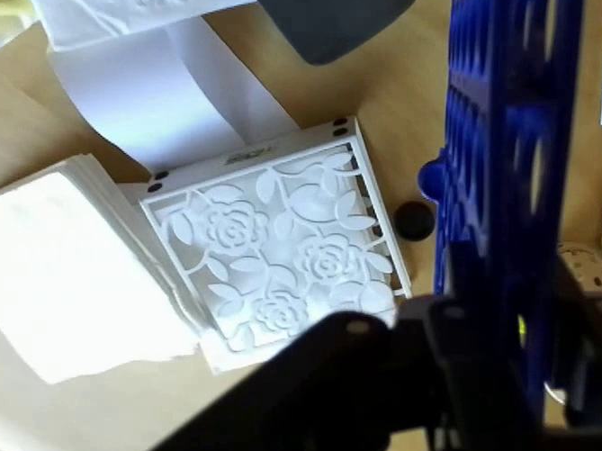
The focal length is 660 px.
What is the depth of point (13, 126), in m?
0.470
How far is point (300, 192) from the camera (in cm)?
46.8
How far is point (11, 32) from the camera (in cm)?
43.4
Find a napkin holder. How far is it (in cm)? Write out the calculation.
Position in the image: (279, 242)
Edge pixels: (181, 277), (383, 211)
Apparent size = √((383 - 181)² + (277 - 211)²) = 213 px
True size ≈ 15.7 cm
Depth = focal length · true size / apparent size = 660 · 15.7 / 213 = 48.6 cm
